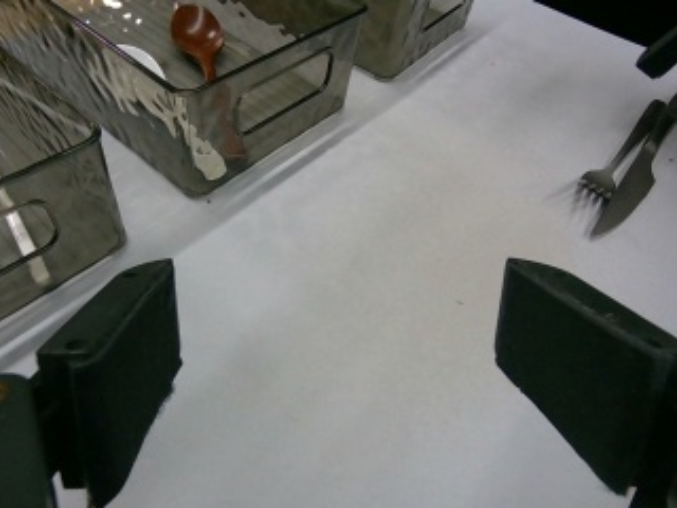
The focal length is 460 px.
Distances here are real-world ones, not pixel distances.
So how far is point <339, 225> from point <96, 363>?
Around 8.9 inches.
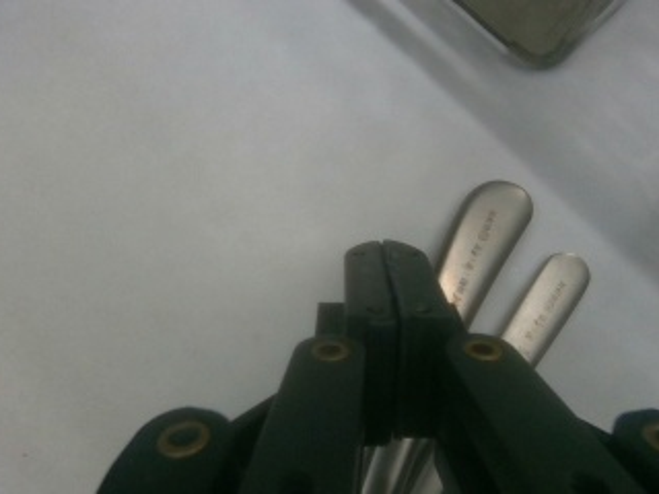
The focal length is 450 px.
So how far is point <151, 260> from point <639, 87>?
Around 6.0 inches.
